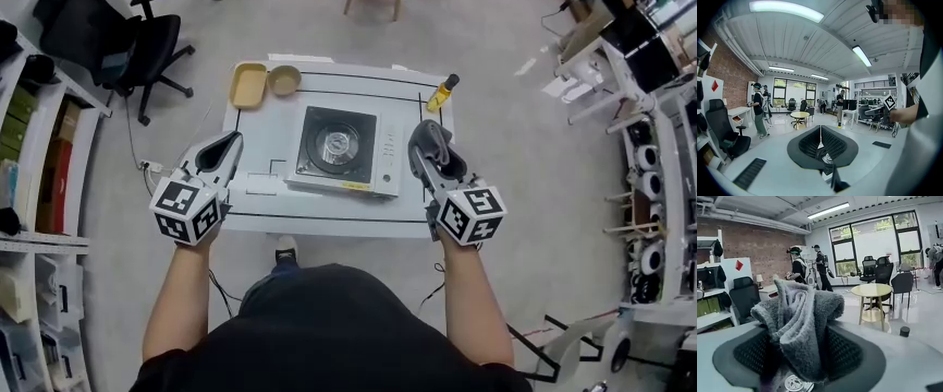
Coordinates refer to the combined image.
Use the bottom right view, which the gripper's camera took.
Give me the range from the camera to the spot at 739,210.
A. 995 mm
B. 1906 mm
B
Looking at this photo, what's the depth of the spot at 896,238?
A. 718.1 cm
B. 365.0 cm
B
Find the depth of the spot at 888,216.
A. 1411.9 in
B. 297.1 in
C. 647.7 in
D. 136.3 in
D
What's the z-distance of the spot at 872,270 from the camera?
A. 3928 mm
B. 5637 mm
A
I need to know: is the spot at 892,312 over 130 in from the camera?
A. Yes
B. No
B
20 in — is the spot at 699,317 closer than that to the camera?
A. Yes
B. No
B
